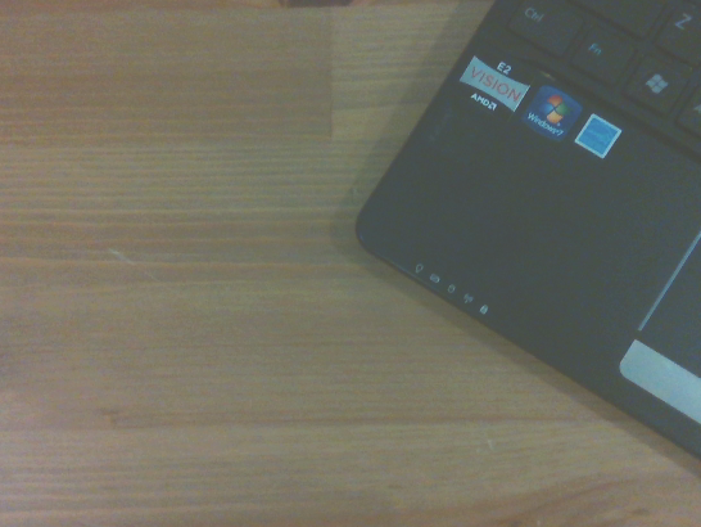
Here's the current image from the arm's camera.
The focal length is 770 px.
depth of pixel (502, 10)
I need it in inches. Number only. 9.4
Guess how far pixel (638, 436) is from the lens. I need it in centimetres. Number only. 23.1
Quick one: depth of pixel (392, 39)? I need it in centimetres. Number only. 25.8
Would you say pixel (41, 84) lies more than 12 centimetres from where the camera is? yes
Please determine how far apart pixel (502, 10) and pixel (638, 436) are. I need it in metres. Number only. 0.135
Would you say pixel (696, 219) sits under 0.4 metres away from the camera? yes
